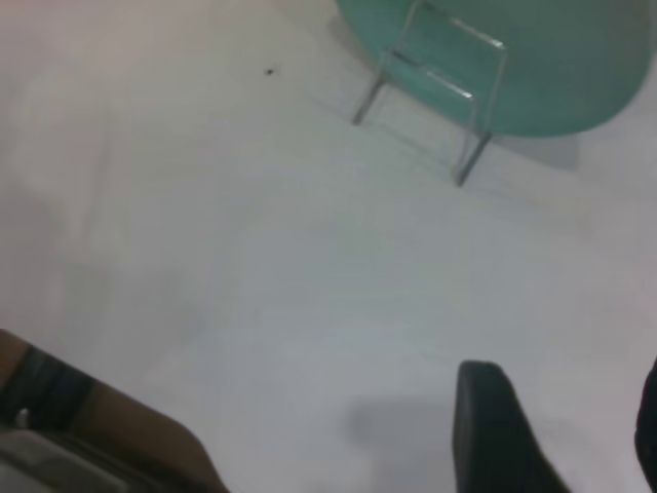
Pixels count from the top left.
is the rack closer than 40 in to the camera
Yes
